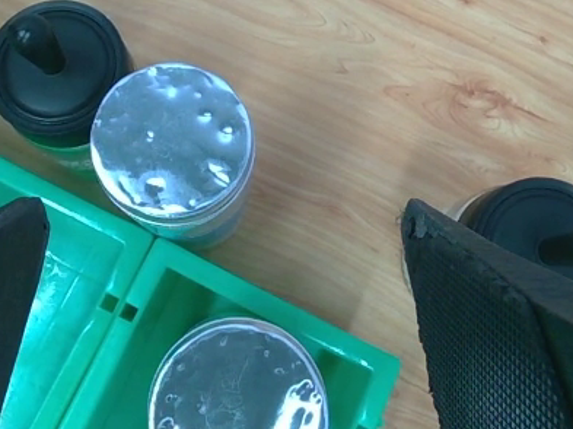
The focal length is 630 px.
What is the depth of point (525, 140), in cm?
37.3
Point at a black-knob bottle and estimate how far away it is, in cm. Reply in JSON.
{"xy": [56, 69], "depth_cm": 26.1}
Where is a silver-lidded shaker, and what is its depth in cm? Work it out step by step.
Position in the image: (238, 404)
Endpoints: (149, 400), (327, 400)
Size in pixels = 327 - 149 = 178 px
Real size ~ 5.6 cm
Distance from the camera = focal length * real size / size in pixels = 630 * 5.6 / 178 = 19.8 cm
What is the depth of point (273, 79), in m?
0.383
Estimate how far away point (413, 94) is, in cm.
38.1
